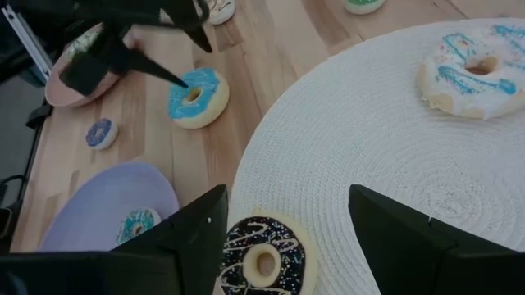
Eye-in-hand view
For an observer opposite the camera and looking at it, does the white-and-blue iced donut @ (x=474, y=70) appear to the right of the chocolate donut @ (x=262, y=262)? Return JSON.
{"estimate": "no"}

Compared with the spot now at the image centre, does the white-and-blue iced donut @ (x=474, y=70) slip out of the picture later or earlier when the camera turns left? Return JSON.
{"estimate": "earlier"}

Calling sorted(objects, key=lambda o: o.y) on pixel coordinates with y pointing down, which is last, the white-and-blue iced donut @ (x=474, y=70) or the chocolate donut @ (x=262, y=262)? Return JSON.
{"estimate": "the chocolate donut"}

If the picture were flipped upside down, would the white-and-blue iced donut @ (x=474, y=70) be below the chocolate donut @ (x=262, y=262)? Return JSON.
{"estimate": "yes"}

